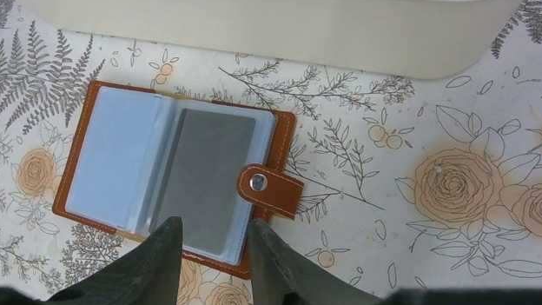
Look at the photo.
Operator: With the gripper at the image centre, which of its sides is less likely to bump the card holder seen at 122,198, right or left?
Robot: right
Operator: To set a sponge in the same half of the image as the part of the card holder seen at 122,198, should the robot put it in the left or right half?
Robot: left
